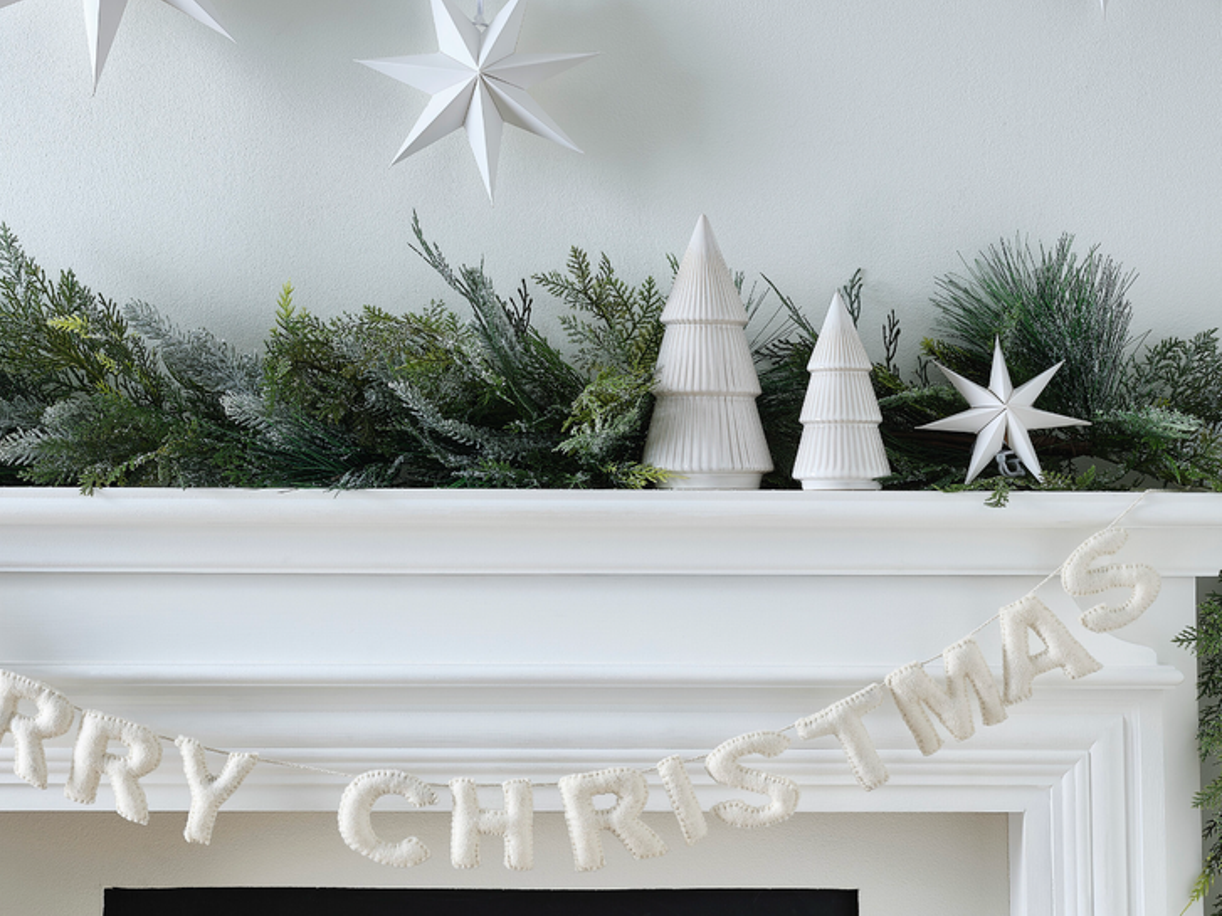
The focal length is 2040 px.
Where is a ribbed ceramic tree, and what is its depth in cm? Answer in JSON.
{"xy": [708, 382], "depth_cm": 173.2}
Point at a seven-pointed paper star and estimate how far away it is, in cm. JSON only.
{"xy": [1002, 415], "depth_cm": 174.9}
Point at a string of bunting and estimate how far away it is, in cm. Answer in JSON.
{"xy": [473, 822], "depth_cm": 170.6}
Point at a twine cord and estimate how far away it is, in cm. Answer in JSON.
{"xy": [347, 772], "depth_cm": 178.9}
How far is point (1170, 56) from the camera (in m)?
1.852
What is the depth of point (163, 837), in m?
1.936
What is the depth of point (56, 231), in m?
1.836
